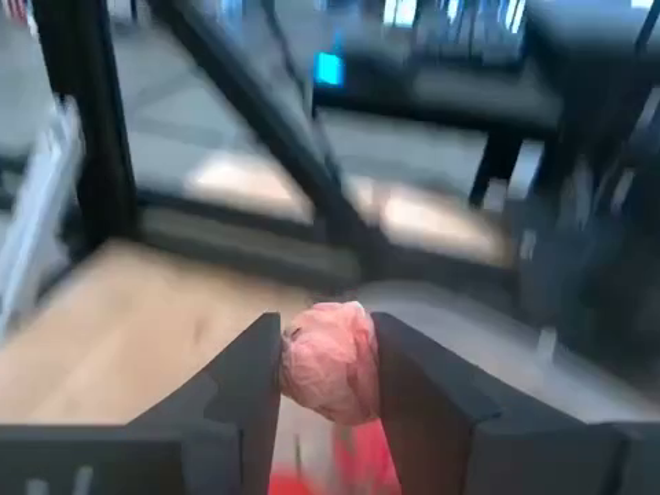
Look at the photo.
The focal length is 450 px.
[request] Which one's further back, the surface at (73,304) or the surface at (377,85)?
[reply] surface at (377,85)
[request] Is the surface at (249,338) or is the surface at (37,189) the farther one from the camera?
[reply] surface at (37,189)
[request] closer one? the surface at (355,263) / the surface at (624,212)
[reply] surface at (624,212)
